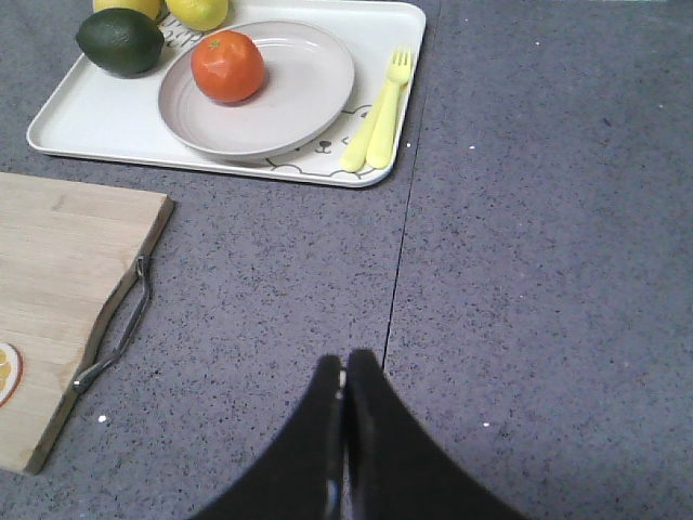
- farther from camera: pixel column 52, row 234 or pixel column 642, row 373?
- pixel column 52, row 234
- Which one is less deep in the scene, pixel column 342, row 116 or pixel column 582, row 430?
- pixel column 582, row 430
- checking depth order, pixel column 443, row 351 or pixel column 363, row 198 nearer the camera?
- pixel column 443, row 351
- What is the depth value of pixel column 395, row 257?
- 436 mm
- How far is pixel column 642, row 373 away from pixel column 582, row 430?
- 61 mm
